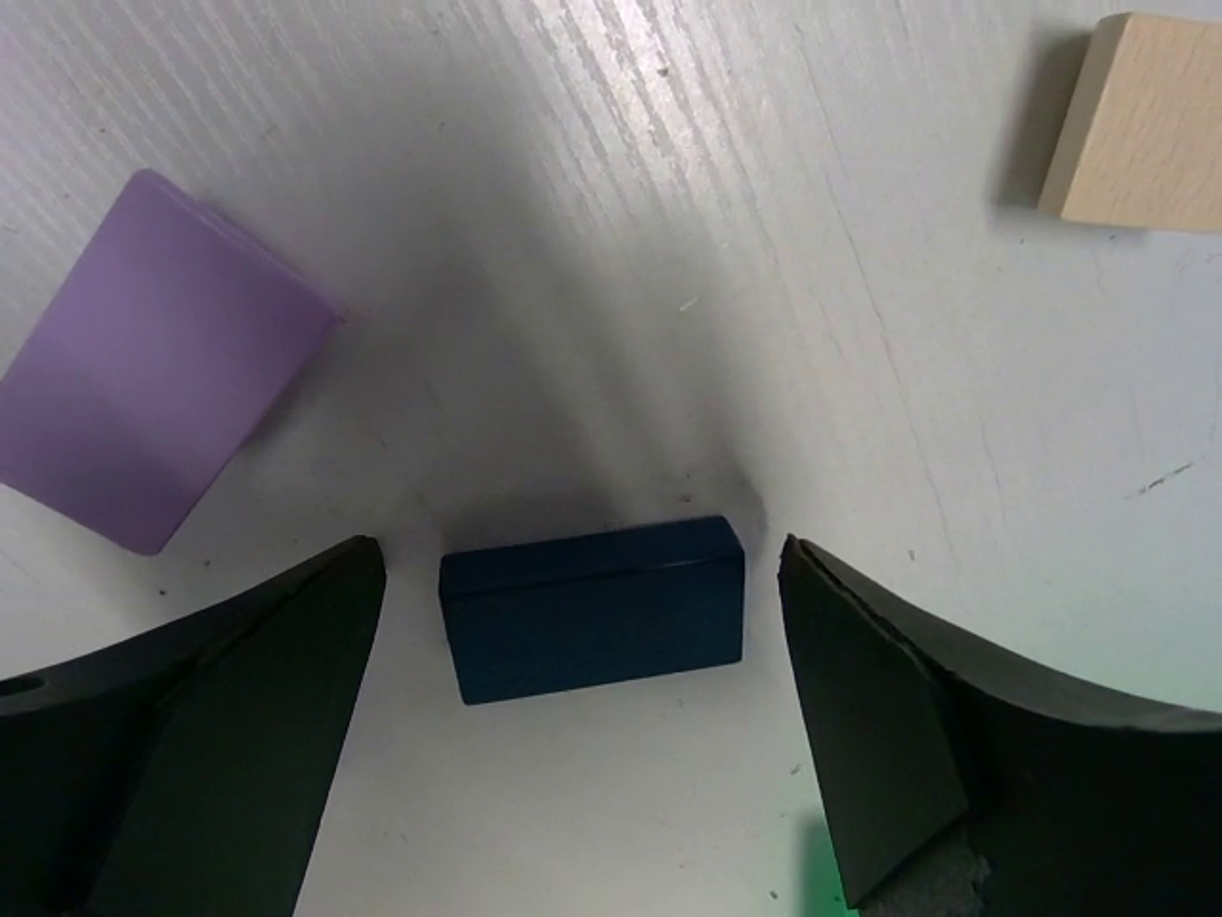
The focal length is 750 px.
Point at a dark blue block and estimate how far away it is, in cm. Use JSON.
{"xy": [592, 608], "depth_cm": 14.5}
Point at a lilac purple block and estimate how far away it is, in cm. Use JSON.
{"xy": [161, 363], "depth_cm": 10.3}
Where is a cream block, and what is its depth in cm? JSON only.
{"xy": [1140, 125], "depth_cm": 11.5}
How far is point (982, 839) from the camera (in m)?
0.068
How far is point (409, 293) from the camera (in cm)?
12.8
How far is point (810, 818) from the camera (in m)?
0.208
